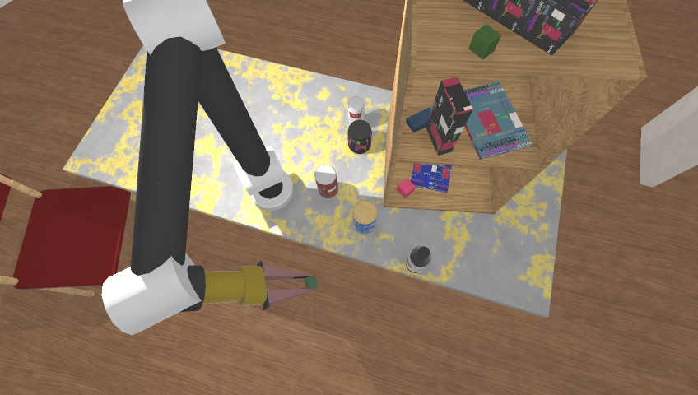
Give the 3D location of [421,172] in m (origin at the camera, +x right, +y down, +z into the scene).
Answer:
(0.236, -0.082, 1.183)

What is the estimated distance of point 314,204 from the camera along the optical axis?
1170 mm

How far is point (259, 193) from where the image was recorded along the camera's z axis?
113.2 centimetres

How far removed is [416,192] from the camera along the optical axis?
45.95 inches

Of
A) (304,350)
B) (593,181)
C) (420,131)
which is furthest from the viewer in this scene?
(593,181)

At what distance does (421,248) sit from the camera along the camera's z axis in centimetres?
94.5

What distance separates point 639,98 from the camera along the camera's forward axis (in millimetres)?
2268

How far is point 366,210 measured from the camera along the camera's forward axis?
3.420ft

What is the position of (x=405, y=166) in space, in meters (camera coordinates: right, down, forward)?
(0.188, -0.103, 1.202)

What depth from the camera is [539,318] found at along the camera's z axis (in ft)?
5.95

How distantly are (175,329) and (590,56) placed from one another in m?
2.00

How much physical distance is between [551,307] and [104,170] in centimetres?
205.9

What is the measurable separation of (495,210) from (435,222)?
185mm

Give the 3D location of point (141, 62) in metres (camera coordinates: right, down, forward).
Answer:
(-0.802, -0.519, 1.395)

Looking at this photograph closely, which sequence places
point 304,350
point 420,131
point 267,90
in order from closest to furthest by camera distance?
point 420,131
point 267,90
point 304,350

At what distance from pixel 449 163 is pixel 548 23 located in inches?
14.60

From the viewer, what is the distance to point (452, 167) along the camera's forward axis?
1.20 meters

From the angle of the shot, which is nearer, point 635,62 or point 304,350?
point 635,62

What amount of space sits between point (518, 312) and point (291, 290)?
1.50 metres

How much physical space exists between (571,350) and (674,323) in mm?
544

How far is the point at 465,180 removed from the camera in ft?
3.87

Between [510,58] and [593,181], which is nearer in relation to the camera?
[510,58]
